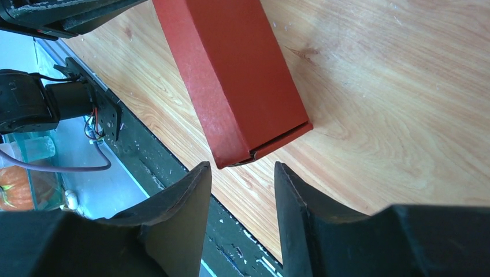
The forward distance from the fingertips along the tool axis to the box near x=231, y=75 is 1.9 inches.
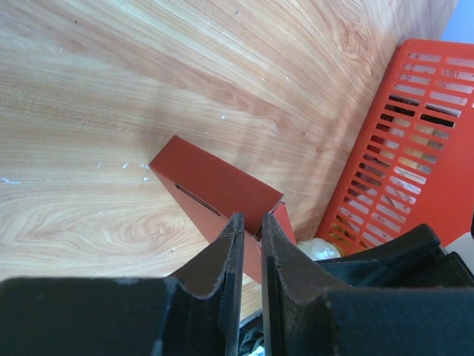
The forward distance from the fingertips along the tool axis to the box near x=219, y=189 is 0.7 inches.
